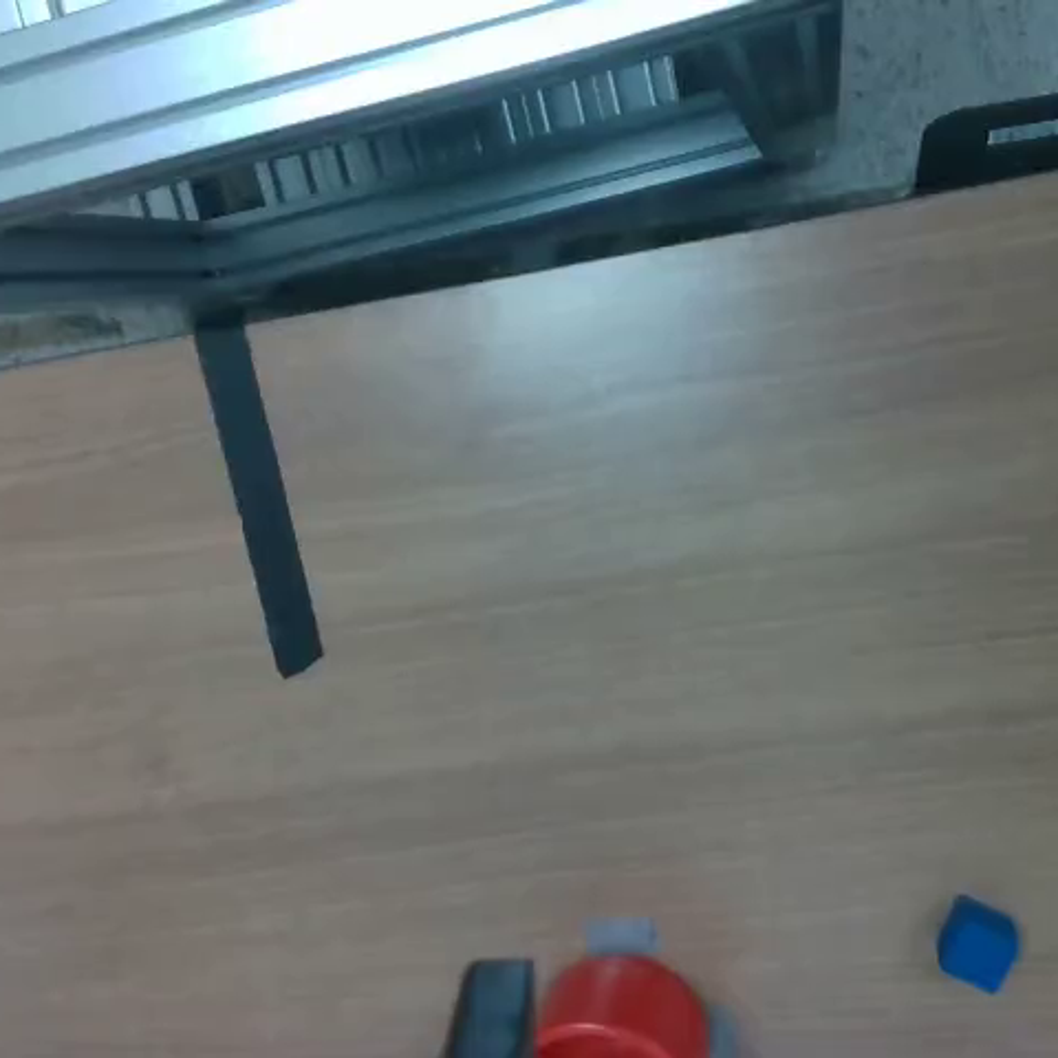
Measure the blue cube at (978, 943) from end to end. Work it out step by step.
Real size: about 3.5 cm
Edges: (960, 980), (996, 909)
Size in pixels = sqrt((996 - 960)^2 + (980 - 909)^2) = 80 px
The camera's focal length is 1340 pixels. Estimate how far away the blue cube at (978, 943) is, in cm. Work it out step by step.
Depth = focal length * real size / size in pixels = 1340 * 3.5 / 80 = 58.6 cm
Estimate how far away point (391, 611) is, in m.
0.602
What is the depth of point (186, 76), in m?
0.511
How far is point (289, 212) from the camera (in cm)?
119.4
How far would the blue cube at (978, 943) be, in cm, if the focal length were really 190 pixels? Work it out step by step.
Depth = focal length * real size / size in pixels = 190 * 3.5 / 80 = 8.3 cm
